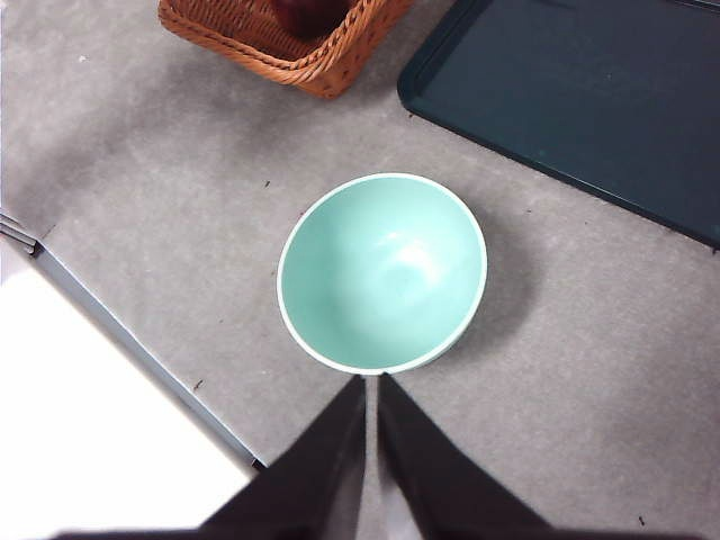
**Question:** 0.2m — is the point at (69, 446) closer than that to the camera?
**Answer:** No

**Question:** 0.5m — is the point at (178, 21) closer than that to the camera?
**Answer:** Yes

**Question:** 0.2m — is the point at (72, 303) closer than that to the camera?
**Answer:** No

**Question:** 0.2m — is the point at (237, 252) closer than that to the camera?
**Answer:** No

